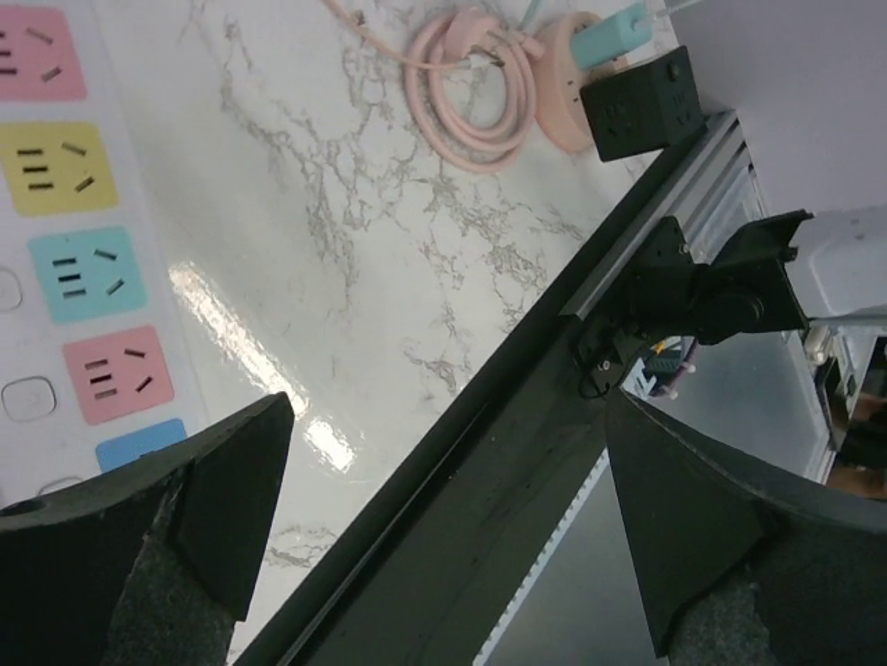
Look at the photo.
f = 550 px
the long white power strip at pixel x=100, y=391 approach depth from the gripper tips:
0.041 m
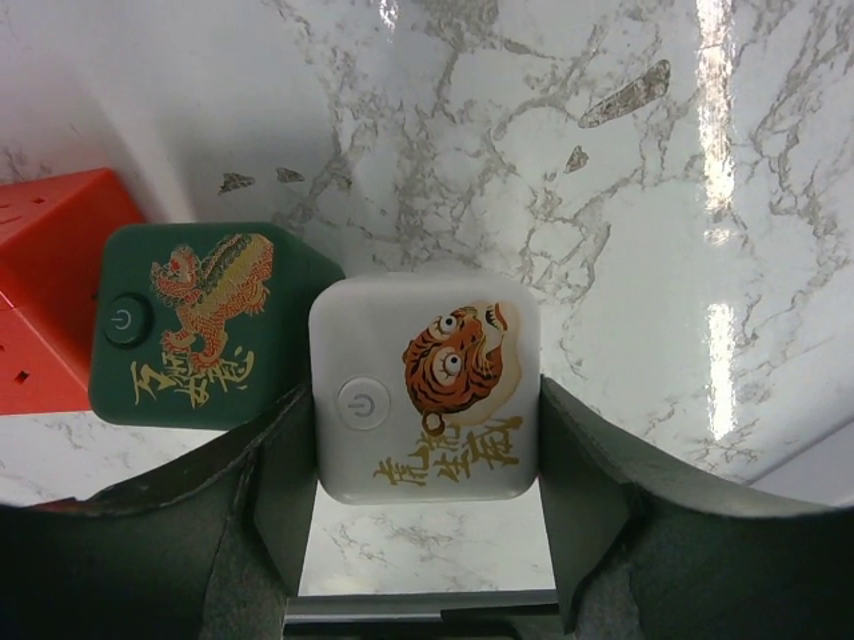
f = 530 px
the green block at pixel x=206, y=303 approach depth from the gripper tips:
0.011 m
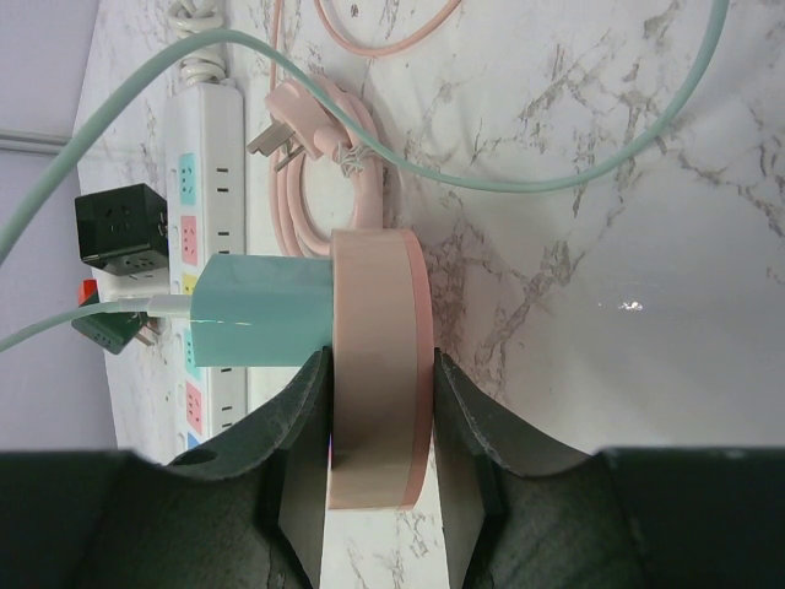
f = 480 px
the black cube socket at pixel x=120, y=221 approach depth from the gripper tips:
0.222 m
